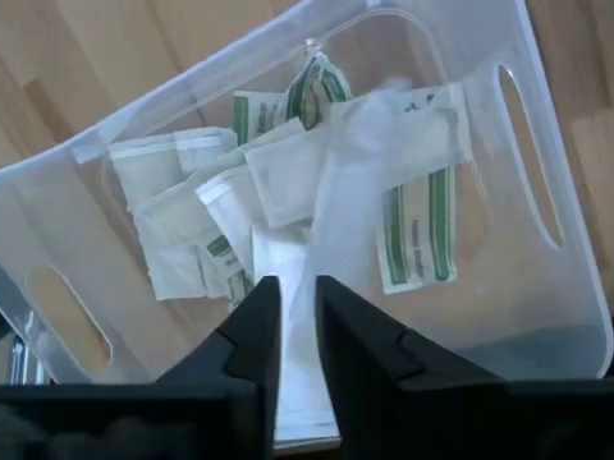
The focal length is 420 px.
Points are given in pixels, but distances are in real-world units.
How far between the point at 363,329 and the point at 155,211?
6.18 inches

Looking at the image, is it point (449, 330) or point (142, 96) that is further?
point (449, 330)

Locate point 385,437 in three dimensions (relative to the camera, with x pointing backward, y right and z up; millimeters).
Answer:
(-66, 12, -32)

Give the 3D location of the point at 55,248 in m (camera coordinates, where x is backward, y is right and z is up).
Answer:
(-0.239, -0.153, -0.011)

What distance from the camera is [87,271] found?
24.3 centimetres

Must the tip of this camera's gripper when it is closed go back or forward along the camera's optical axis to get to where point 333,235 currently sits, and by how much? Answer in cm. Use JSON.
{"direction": "forward", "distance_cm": 6.2}

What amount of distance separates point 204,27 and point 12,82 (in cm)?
11.0

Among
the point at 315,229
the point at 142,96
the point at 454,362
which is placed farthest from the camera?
the point at 142,96

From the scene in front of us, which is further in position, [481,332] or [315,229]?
[481,332]

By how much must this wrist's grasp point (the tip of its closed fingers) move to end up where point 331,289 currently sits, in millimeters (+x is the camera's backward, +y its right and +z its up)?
(12, 6, 4)

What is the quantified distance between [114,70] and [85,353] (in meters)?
0.192

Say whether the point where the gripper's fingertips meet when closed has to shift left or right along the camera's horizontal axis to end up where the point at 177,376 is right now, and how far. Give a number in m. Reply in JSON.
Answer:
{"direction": "left", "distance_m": 0.018}

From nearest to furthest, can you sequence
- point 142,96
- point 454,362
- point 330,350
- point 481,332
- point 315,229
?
point 454,362 < point 330,350 < point 315,229 < point 142,96 < point 481,332

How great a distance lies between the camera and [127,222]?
8.79 inches

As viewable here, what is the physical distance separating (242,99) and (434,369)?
15.0 cm

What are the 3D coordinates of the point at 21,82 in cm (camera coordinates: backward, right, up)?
(-19.9, -14.6, 7.6)

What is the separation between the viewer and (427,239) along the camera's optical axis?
0.603 feet

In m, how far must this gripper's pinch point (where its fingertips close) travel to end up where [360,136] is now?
0.072

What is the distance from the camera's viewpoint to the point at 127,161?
0.202 meters

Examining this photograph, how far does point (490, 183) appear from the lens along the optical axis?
18.6 cm

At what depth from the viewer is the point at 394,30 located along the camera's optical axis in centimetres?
16.6

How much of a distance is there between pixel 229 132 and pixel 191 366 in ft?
0.449

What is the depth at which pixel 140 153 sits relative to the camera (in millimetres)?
199

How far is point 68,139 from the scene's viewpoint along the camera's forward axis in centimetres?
20.8

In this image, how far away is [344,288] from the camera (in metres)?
0.100

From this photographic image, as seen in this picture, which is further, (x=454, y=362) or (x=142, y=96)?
(x=142, y=96)

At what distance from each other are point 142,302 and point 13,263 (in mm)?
92
